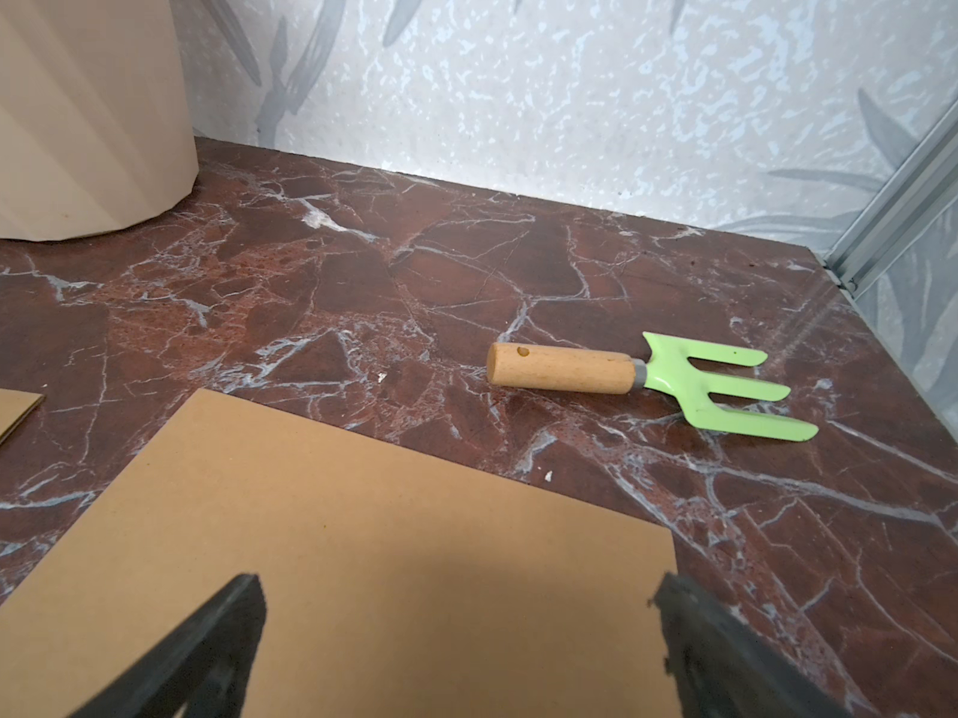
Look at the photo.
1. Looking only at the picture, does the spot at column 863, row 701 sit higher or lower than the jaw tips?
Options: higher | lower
lower
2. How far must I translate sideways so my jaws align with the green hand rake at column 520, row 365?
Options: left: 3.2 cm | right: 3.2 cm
right: 3.2 cm
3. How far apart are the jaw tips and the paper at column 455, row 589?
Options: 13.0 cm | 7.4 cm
7.4 cm
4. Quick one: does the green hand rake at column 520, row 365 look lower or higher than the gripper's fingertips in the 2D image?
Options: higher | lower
higher
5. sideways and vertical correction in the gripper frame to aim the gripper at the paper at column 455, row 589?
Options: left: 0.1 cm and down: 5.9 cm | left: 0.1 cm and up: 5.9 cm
left: 0.1 cm and down: 5.9 cm
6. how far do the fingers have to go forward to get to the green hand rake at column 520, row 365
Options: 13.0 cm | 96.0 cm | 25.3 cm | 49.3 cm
13.0 cm
